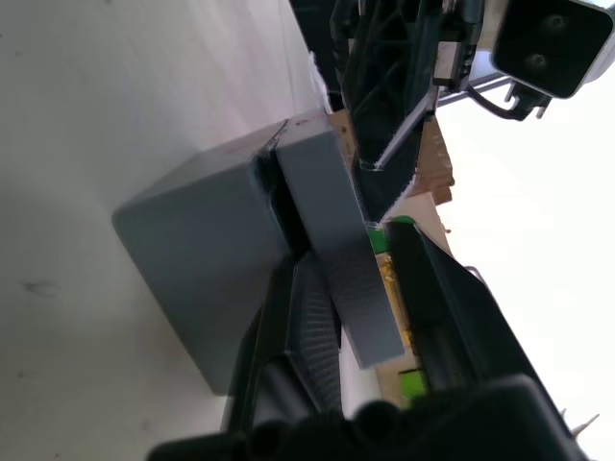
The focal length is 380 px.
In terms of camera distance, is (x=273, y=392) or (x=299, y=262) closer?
(x=273, y=392)

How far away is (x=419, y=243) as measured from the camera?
3.03 inches

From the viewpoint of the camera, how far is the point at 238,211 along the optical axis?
0.303 feet

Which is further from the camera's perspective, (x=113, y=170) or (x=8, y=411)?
(x=113, y=170)

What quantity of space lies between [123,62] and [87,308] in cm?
7.5

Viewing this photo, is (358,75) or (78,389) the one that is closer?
(78,389)

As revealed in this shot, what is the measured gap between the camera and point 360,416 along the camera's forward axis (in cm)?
5.4

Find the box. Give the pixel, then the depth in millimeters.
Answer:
(202,279), 99 millimeters

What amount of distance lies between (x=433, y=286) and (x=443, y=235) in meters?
0.442

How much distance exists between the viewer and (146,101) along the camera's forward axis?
123 millimetres

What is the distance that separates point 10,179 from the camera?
0.071 metres

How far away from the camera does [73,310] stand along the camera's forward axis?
0.080 metres

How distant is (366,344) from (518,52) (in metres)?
0.135

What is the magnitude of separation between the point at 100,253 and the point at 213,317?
34 mm

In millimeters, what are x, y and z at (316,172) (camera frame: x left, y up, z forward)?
(-2, 13, 90)

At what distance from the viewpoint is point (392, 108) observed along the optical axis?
0.346ft

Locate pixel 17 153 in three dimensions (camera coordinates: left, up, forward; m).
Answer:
(0.058, 0.015, 0.073)

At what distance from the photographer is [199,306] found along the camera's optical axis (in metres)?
0.104
